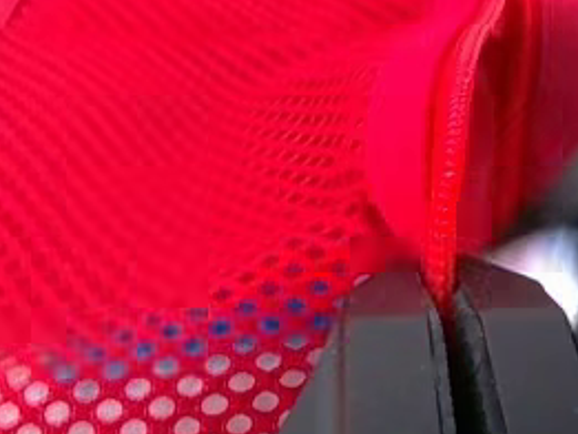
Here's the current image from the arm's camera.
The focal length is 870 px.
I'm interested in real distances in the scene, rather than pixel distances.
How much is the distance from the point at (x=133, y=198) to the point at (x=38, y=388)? Roughly 3.6 cm in a straight line.
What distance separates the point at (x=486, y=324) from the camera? It's roughly 7.3 cm from the lens.
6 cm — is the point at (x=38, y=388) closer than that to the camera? No
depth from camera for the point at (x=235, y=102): 16.0 cm.
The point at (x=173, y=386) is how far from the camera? Approximately 11.9 cm.
